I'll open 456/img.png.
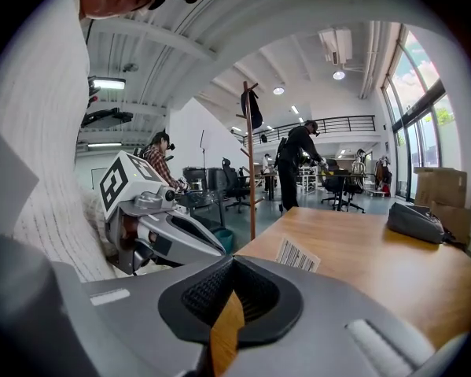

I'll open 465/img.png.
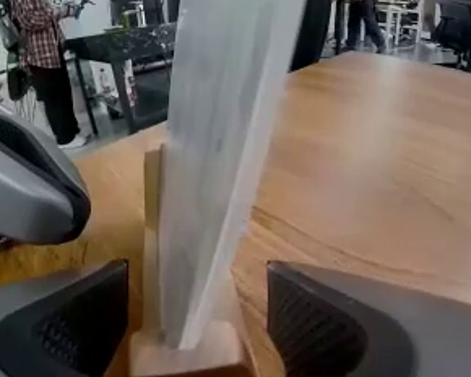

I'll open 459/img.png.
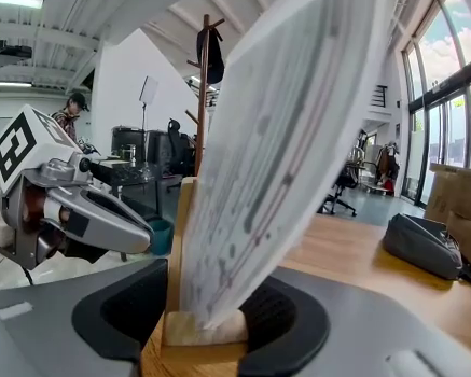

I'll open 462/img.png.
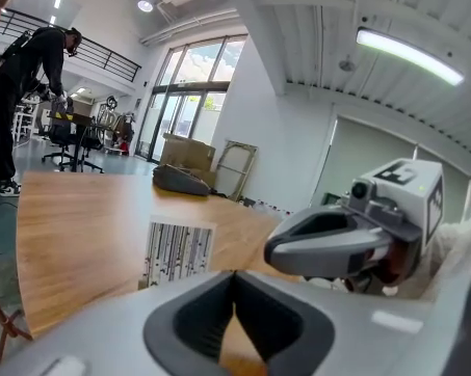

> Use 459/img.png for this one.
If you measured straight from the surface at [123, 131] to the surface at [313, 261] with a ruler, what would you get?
2.80 metres
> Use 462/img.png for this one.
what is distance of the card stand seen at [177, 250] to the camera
0.20 metres
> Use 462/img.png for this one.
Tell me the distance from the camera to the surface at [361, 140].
2.47 metres
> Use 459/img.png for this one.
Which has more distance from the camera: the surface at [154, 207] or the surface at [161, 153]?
the surface at [161, 153]
